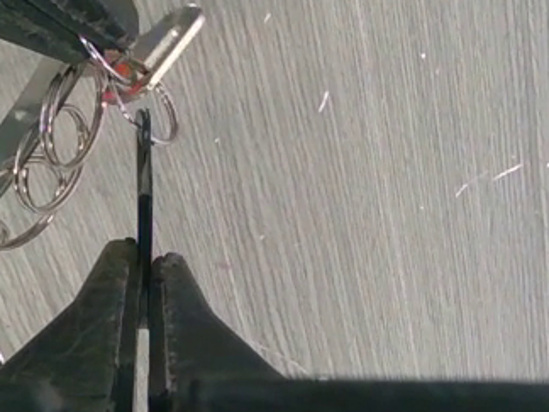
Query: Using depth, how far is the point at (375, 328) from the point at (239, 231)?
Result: About 106 mm, straight-line.
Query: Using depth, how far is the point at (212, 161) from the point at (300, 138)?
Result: About 42 mm, straight-line.
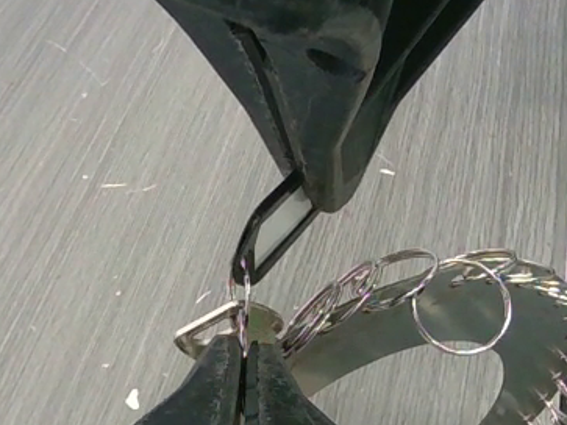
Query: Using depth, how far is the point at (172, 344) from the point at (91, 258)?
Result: About 86 mm, straight-line.
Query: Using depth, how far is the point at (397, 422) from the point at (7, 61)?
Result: About 434 mm, straight-line.
